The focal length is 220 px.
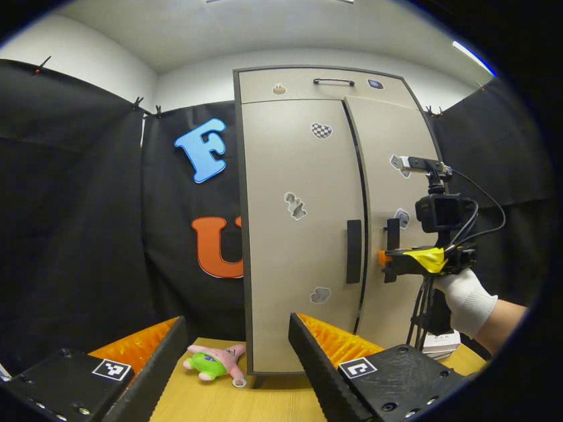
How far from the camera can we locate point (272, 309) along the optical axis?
434mm

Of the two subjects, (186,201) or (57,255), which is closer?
(57,255)

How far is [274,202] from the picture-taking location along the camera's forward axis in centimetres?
45.4

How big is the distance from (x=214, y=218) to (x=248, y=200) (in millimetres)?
564

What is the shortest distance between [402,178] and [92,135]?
110.9 centimetres

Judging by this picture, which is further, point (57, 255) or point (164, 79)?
point (164, 79)

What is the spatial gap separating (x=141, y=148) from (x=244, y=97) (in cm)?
76.4

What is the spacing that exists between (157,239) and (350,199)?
882 mm

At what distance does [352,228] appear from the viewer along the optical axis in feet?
1.443

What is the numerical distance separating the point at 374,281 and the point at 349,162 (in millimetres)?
304

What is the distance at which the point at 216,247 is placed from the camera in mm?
939

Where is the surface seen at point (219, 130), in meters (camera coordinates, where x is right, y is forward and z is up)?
(-0.298, 1.006, 0.483)

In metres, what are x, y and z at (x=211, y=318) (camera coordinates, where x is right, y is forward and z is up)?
(-0.328, 0.909, -0.612)

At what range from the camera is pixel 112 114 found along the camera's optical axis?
68.1 cm

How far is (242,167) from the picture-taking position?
458 millimetres

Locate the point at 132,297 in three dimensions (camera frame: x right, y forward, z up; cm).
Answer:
(-63.7, 70.1, -43.2)

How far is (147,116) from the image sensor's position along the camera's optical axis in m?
0.929

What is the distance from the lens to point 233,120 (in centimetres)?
101.7

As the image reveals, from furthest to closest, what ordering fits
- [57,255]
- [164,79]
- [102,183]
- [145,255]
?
[164,79] → [145,255] → [102,183] → [57,255]

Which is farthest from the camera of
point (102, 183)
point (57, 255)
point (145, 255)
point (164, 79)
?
point (164, 79)

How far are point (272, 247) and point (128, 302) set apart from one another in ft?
2.486

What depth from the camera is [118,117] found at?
2.362 feet
